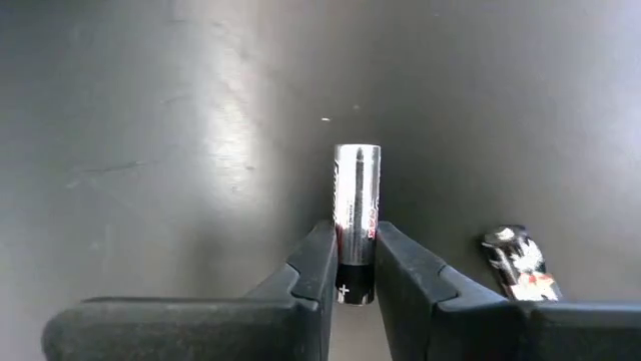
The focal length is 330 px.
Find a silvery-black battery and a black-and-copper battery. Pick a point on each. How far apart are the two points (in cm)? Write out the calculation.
Silvery-black battery: at (357, 156), depth ≈ 9.7 cm
Black-and-copper battery: at (517, 261), depth ≈ 10.1 cm
Offset in the image plane ≈ 6.0 cm
Depth offset = 10.1 - 9.7 = 0.4 cm
Total distance = √(offset in the image plane² + depth offset²) = √(6.0² + 0.4²) = 6.0 cm
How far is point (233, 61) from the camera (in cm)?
10.4
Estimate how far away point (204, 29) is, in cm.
10.3
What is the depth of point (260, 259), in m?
0.111
